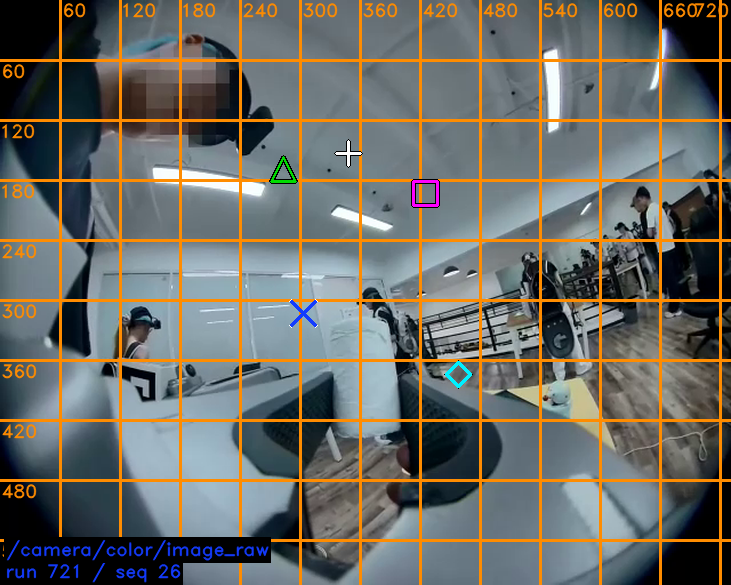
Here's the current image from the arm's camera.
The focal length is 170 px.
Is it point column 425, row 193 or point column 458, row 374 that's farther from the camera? point column 425, row 193
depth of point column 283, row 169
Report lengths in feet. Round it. 7
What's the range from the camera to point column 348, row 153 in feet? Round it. 7
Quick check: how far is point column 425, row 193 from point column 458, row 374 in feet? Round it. 12
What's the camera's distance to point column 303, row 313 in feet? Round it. 9
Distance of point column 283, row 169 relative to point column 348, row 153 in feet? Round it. 3
